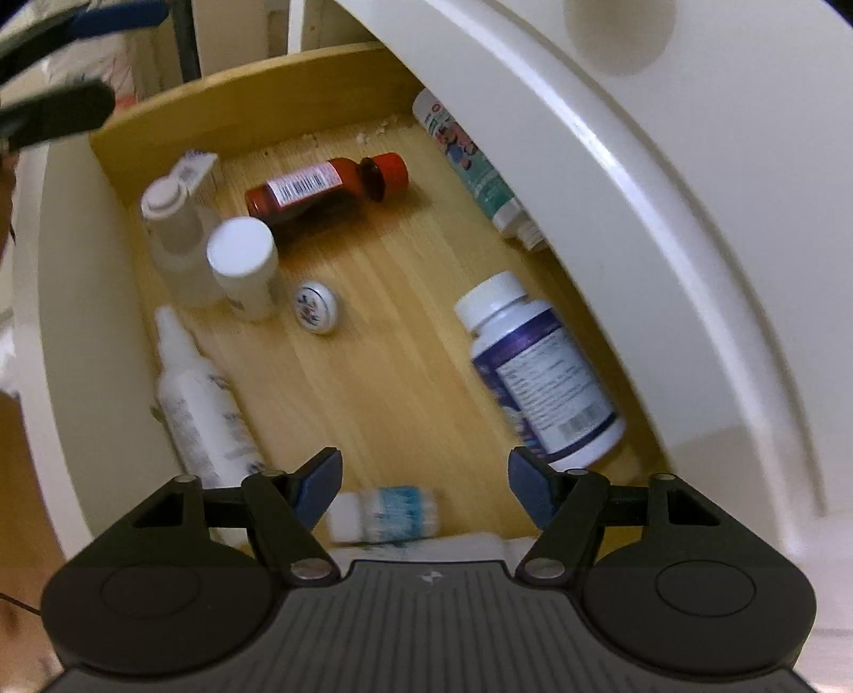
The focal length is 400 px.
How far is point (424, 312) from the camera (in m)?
0.241
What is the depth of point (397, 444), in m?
0.214
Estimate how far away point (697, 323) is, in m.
0.090
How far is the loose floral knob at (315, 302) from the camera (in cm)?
22.1
